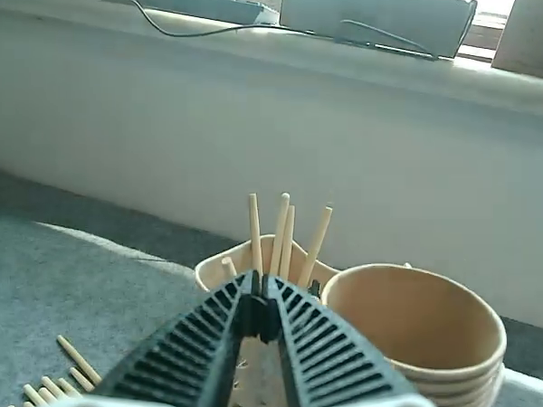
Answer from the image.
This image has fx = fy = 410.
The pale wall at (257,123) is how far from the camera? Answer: From the viewpoint of this photo, the pale wall at (257,123) is 19.7 in away.
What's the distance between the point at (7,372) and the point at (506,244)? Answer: The point at (506,244) lies at a distance from the point at (7,372) of about 19.5 in.
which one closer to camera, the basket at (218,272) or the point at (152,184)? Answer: Out of the basket at (218,272) and the point at (152,184), closest to the camera is the basket at (218,272).
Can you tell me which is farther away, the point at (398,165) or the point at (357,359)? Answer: Comparing the point at (357,359) and the point at (398,165), the more distant object is the point at (398,165).
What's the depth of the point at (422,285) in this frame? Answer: The depth of the point at (422,285) is 7.8 in.
